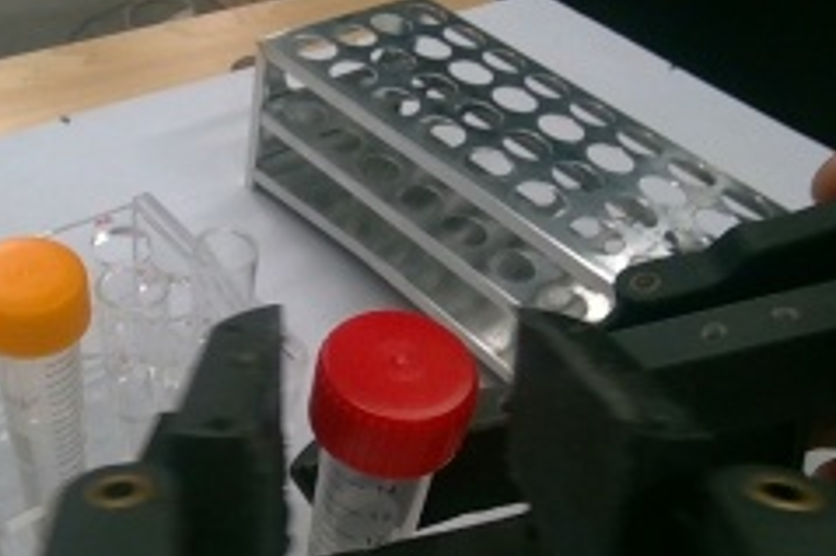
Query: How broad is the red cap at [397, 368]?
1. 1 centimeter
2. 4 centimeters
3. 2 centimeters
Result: 3
